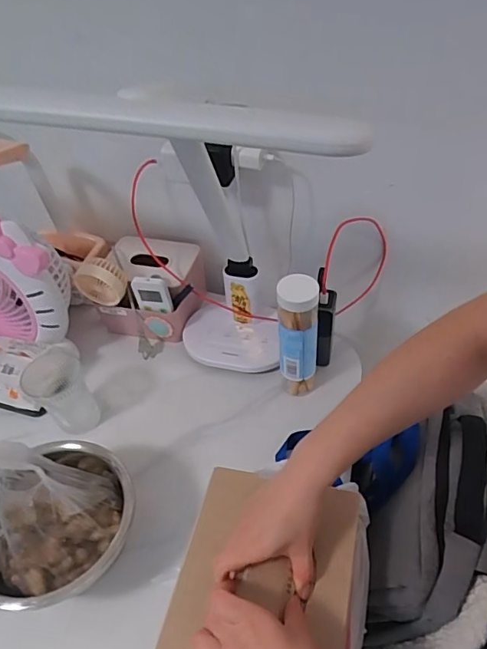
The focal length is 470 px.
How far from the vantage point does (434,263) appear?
82.7 cm

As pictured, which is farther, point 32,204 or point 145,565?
point 32,204

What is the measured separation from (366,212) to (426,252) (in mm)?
134

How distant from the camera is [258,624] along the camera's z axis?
0.36 meters

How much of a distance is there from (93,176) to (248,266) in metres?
0.33

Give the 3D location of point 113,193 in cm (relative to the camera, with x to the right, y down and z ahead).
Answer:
(-22.9, -22.9, 91.5)

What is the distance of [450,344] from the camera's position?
1.242 feet

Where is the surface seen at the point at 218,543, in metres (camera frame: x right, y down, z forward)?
(-0.026, 0.229, 0.473)

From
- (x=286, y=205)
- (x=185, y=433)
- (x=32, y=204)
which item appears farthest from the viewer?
(x=32, y=204)

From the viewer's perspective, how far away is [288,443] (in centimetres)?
68.0

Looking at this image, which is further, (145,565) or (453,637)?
(145,565)

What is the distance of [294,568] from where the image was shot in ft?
1.39

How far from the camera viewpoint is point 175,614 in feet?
1.40

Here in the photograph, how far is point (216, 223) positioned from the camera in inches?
26.70

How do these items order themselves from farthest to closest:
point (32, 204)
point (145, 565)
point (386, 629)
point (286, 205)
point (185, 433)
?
point (32, 204) > point (286, 205) > point (185, 433) > point (145, 565) > point (386, 629)

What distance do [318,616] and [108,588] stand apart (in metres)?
0.29

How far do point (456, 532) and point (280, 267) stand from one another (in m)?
0.56

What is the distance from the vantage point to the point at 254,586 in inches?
16.56

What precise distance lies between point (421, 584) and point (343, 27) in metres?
0.50

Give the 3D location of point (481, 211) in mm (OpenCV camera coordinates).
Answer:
(385, -181, 748)

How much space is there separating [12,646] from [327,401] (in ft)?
1.69

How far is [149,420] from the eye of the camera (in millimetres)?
755

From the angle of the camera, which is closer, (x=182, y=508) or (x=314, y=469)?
(x=314, y=469)
